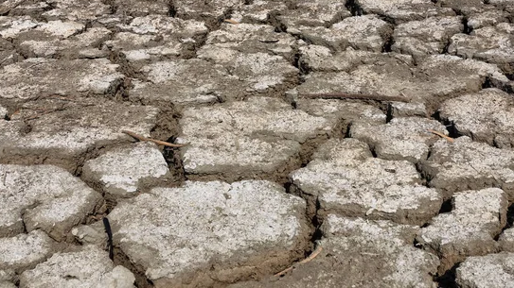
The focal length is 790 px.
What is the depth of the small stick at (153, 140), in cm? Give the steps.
Endpoints: (122, 132), (184, 146)
Actual size ≈ 17.2 cm
Size in pixels = sqrt((184 - 122)^2 + (146 - 132)^2) = 64 px
Depth = focal length * actual size / size in pixels = 790 * 17.2 / 64 = 212.3 cm
